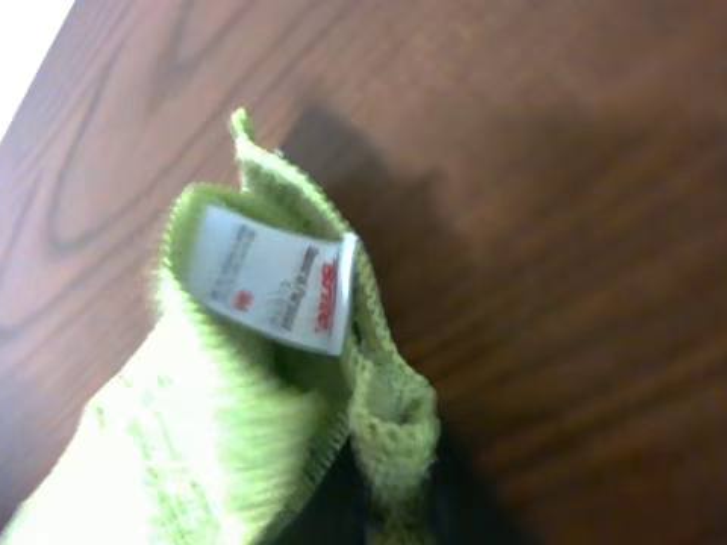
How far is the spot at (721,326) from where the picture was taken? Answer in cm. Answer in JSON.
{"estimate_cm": 6.8}
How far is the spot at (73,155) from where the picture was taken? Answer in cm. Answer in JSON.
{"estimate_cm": 22.5}
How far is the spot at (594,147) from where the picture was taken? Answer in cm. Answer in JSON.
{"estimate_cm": 8.2}
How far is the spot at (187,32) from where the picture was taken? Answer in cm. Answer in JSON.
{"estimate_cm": 17.4}
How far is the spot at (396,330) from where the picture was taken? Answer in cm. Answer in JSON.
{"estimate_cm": 10.5}
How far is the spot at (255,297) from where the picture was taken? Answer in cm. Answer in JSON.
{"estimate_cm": 9.3}
